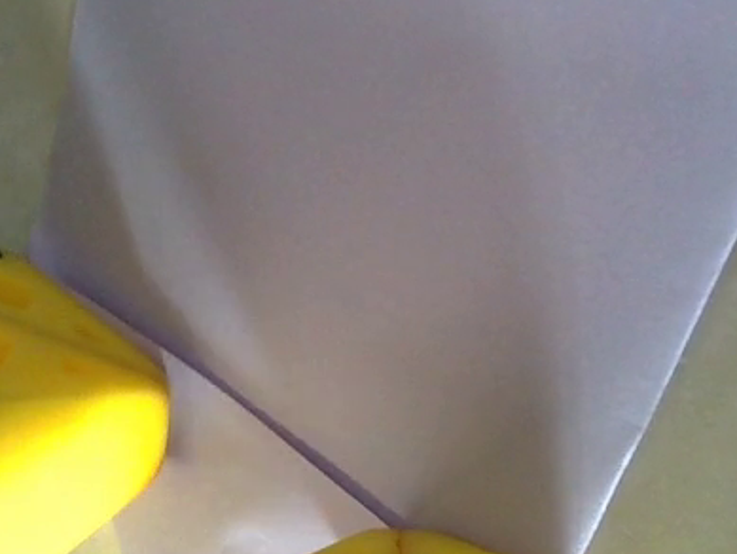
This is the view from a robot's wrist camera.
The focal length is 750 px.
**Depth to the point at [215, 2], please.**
10.0 centimeters

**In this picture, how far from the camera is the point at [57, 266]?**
12.6 centimeters

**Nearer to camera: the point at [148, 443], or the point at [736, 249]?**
The point at [736, 249]

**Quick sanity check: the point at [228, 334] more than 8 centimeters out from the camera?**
Yes

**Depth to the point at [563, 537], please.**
8.2 centimeters

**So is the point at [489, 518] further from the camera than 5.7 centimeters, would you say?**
Yes

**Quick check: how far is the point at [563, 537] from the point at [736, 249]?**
3.6 centimeters

